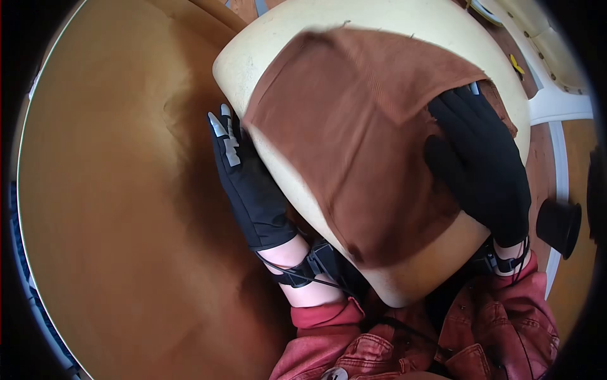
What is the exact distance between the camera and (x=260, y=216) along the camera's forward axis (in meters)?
0.228

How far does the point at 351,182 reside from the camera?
20.2cm

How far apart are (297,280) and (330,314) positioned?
0.271ft

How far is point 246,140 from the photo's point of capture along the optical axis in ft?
0.886

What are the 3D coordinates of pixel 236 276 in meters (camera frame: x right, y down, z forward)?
(-0.108, 0.127, 0.263)

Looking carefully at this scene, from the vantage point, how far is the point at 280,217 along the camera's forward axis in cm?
24.8

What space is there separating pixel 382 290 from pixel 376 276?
3.9 cm

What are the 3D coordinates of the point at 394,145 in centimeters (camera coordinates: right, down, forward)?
(9.1, -4.9, 18.2)

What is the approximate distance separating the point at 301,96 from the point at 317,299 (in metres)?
0.285

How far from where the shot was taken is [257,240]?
23.8cm

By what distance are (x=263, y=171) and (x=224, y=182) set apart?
59 millimetres

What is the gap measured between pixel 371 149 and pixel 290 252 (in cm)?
17.0

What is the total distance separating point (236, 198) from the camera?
0.217 metres

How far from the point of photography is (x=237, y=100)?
0.801ft

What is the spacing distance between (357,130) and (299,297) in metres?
0.250

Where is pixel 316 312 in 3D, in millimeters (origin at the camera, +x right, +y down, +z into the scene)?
(15, 186, 262)

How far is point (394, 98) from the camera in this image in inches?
6.67

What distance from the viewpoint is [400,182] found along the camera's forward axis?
0.182 meters
